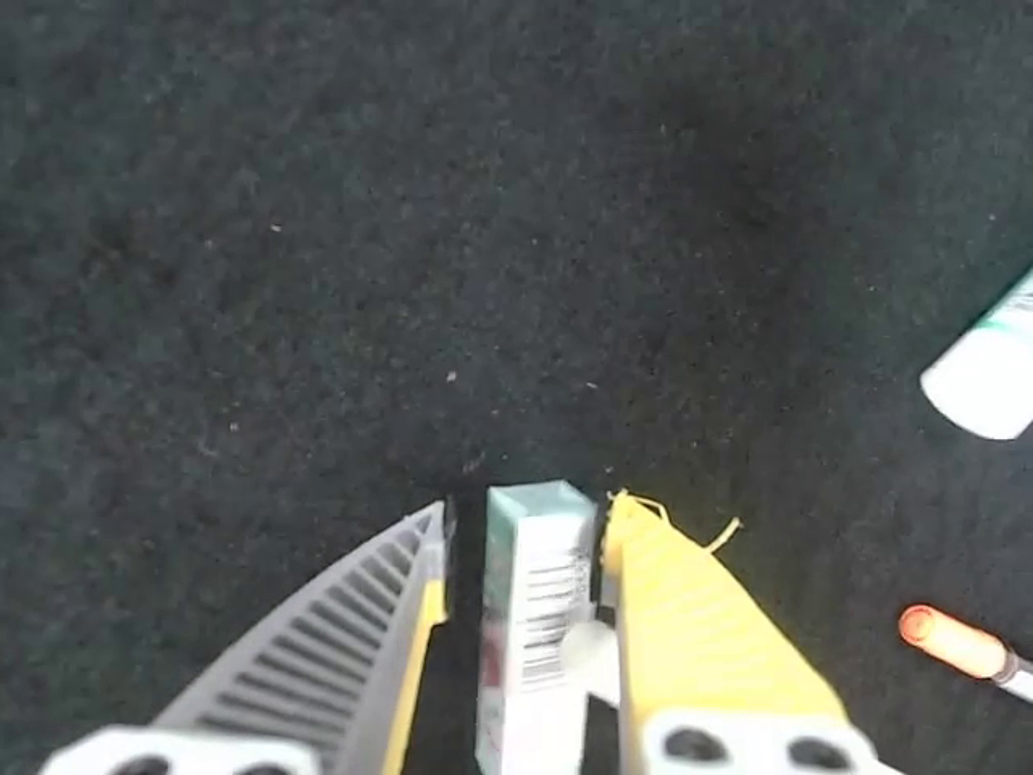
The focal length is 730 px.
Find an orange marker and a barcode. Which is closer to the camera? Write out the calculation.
Orange marker: pixel (970, 649), depth: about 18.2 cm
Barcode: pixel (554, 582), depth: about 12.7 cm
Comparison: 12.7 < 18.2
Closer to the camera: barcode
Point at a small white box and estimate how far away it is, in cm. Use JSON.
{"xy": [539, 544], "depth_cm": 12.5}
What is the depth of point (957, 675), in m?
0.205
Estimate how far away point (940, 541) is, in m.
0.187
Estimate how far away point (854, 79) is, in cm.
14.7
